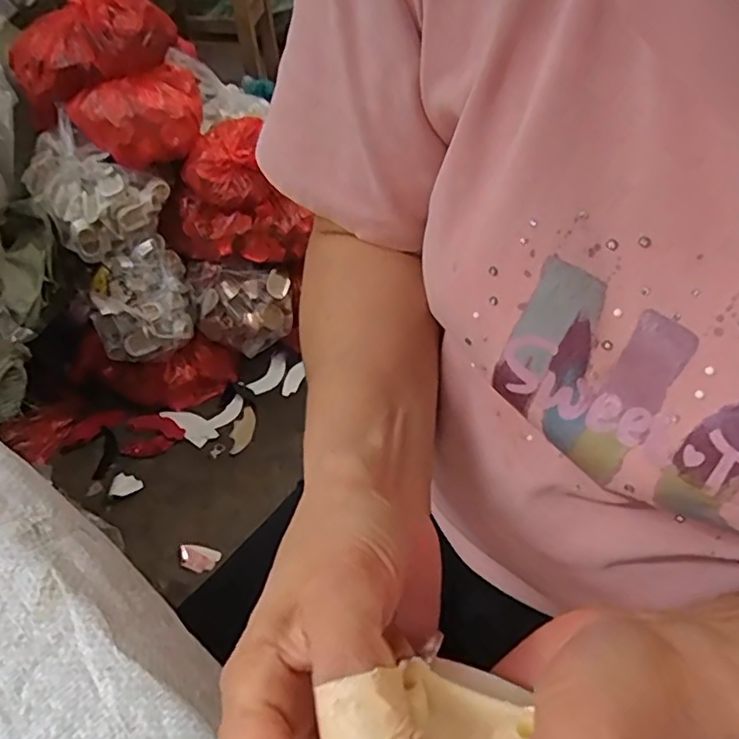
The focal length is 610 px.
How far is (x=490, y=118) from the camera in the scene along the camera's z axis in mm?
210

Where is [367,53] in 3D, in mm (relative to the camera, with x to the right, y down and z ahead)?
(-1, -126, 241)

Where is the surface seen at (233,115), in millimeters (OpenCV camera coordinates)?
(-264, -492, 1176)

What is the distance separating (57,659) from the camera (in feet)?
0.826

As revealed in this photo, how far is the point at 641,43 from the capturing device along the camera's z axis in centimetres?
18.2

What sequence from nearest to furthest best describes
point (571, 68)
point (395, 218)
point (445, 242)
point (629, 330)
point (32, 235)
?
point (571, 68) < point (629, 330) < point (445, 242) < point (395, 218) < point (32, 235)

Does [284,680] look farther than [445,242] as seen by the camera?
No

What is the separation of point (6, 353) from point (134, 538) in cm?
35.6

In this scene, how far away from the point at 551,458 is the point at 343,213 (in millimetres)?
155

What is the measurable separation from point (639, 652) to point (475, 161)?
16.4 cm

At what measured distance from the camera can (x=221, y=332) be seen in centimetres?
113.8

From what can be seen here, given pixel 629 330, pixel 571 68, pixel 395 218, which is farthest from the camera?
pixel 395 218

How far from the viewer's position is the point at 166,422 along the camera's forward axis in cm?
116.6

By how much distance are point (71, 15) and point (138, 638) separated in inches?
43.21

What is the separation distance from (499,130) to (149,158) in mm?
995

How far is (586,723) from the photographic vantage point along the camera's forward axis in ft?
0.466

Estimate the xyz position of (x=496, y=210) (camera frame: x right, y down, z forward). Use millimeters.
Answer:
(46, -58, 220)

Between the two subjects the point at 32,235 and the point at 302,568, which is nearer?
the point at 302,568

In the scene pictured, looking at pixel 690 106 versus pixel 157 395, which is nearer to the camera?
pixel 690 106

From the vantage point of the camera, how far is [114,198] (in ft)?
3.351

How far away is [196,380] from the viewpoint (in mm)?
1182

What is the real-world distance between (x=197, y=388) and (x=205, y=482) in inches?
7.62

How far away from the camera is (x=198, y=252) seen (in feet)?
3.797
